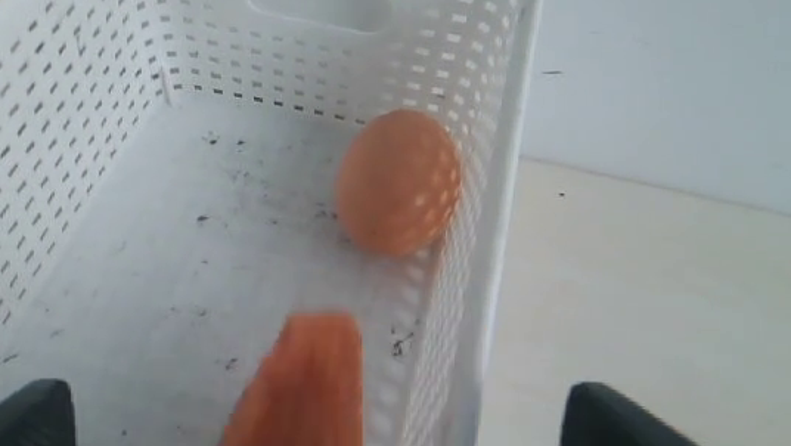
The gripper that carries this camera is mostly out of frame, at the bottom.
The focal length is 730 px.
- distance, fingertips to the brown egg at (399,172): 13.3 centimetres
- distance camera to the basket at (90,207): 26.7 centimetres
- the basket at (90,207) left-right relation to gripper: left
